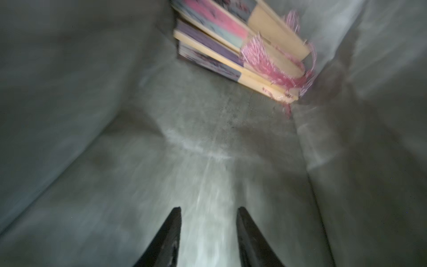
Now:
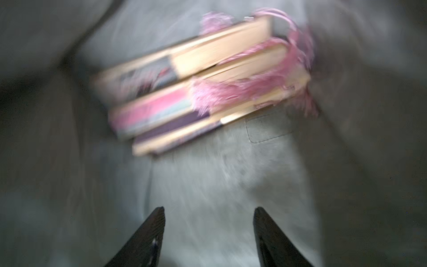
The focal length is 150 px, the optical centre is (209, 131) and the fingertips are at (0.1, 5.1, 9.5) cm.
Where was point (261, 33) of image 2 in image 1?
[300, 55]
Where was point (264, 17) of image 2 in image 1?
[308, 49]
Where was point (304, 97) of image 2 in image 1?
[286, 106]
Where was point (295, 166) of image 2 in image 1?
[266, 135]
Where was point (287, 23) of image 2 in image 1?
[312, 64]
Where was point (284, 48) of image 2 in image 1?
[302, 74]
